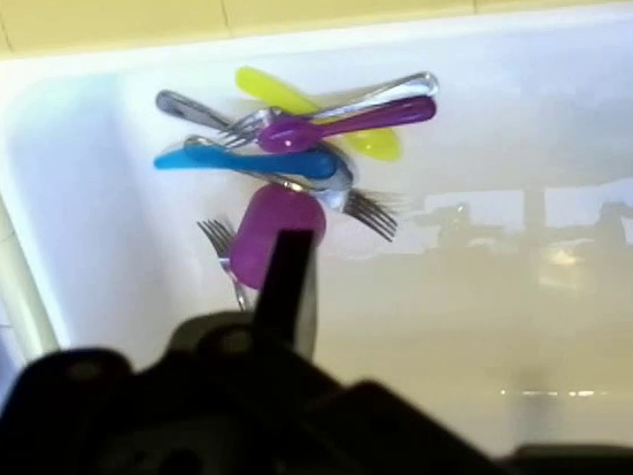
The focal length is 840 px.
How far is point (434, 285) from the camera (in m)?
0.789
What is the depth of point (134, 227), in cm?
78.0
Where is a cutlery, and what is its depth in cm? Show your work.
Pixel: (288, 137)
Endpoints: (255, 138), (436, 113)
Size in the image = √((436 - 255)² + (138 - 113)²) = 183 px
Actual size ≈ 15.9 cm
Depth = focal length · actual size / size in the image = 840 · 15.9 / 183 = 73.0 cm
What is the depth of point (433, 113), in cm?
70.6
